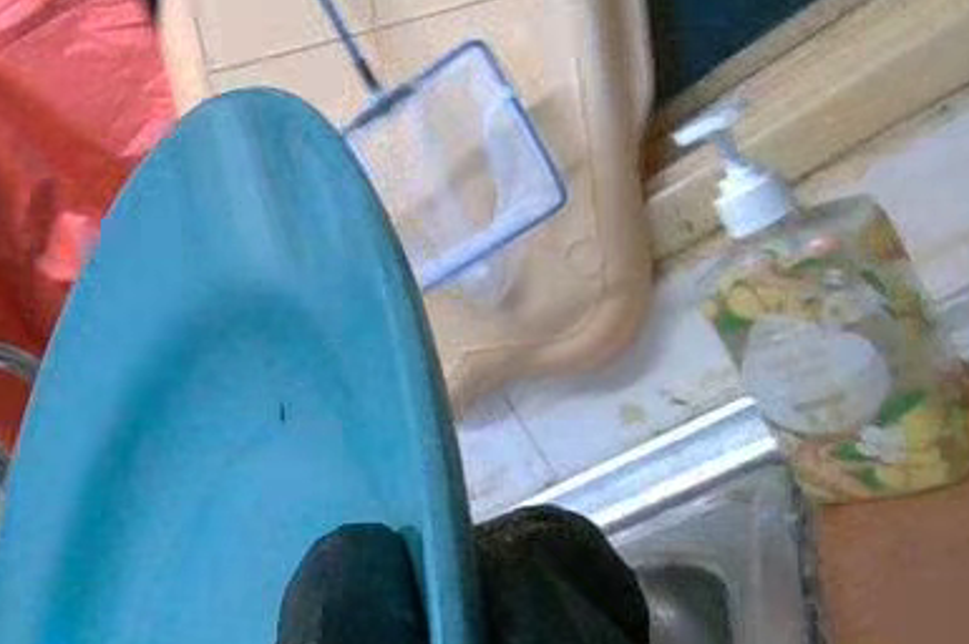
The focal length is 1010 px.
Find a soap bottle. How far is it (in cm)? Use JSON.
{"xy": [814, 308], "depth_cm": 41.8}
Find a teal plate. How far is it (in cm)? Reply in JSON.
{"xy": [237, 403], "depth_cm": 17.5}
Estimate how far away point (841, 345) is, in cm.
41.7
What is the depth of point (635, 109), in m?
0.546
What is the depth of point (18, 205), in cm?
74.3
